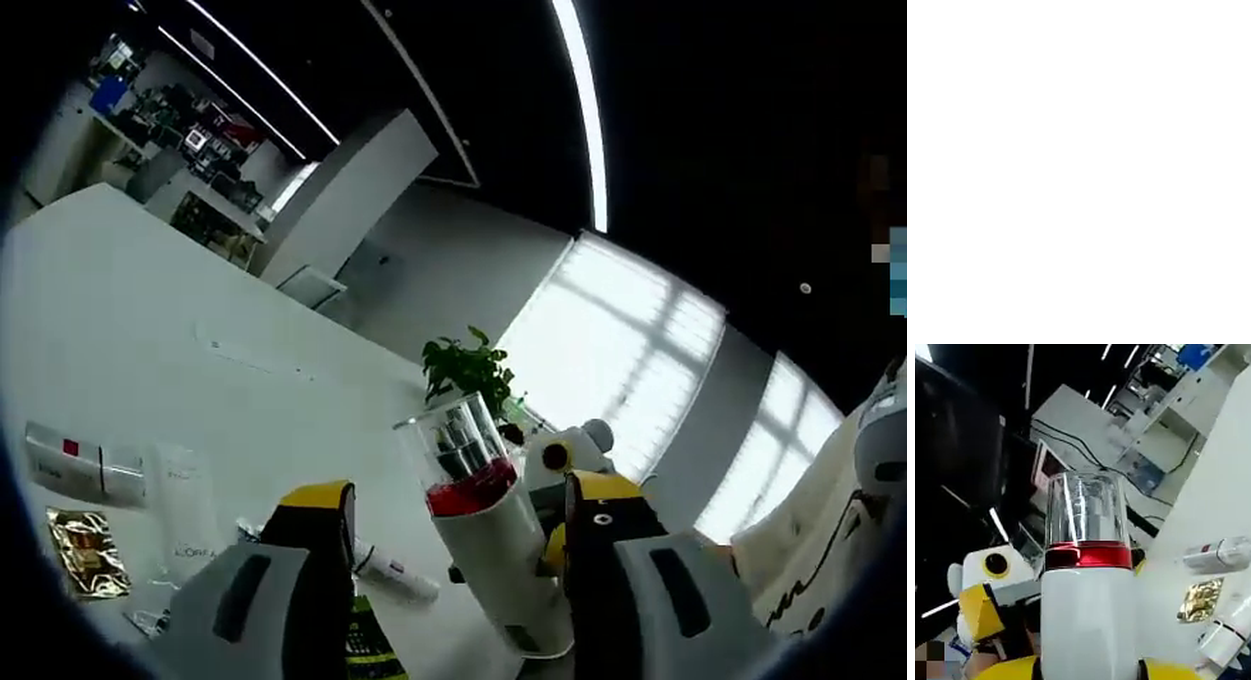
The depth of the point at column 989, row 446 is 658 millimeters.
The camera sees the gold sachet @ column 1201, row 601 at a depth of 313 millimeters.
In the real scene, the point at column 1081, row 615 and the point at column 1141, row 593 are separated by 449 millimeters, point to point.
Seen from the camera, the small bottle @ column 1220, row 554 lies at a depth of 305 millimeters.
